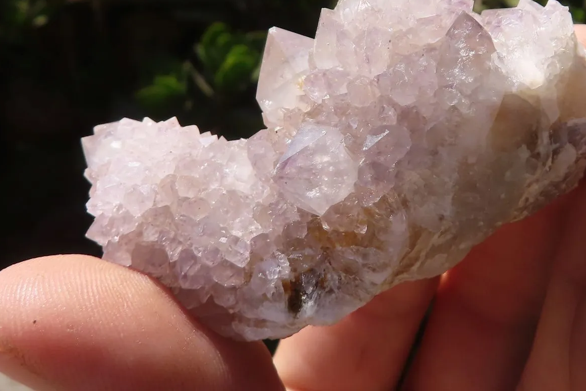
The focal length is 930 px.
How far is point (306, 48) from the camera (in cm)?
11.8
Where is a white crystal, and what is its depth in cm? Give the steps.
Location: (356, 151)
Endpoints: (116, 262), (579, 47)
Apparent size = √((579 − 116)² + (262 − 47)²) = 510 px
True size ≈ 6.3 cm
Depth = focal length × true size / apparent size = 930 × 6.3 / 510 = 11.5 cm
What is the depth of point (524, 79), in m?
0.11
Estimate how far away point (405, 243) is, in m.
0.11
